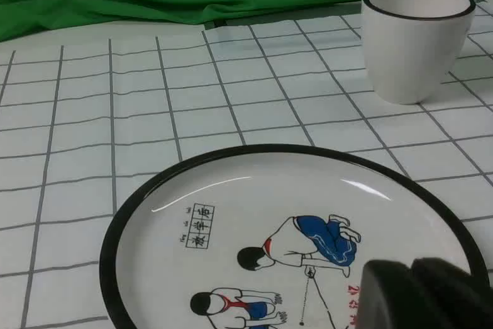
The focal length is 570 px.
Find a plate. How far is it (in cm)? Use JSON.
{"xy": [246, 234], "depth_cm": 31.9}
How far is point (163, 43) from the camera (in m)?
0.555
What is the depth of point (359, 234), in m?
0.315
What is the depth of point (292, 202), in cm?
33.9
